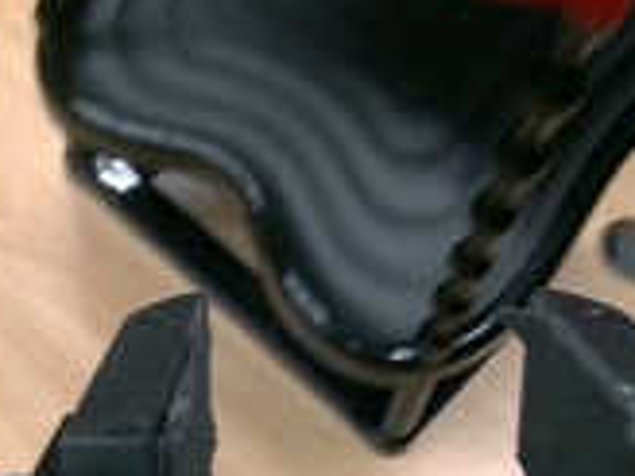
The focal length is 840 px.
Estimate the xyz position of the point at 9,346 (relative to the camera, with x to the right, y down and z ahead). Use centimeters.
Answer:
(-16.6, 5.9, 44.7)

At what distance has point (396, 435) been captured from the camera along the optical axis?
0.418 meters

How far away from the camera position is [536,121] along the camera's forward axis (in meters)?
0.229

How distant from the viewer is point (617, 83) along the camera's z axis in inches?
13.21

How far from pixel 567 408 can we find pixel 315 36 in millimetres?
321

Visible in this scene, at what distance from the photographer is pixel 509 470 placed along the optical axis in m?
0.429

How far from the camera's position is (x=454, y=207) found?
1.161ft

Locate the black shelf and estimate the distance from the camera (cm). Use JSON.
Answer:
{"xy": [292, 125], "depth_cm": 36.2}

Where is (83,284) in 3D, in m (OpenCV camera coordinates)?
(-0.132, 0.027, 0.470)

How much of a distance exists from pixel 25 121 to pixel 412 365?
1.053 feet

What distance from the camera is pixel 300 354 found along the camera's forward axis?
0.449m

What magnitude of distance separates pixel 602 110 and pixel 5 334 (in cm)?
32.0

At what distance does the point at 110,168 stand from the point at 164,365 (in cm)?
43.9

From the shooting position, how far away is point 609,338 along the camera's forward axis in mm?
89

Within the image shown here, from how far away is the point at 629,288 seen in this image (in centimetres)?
49.8
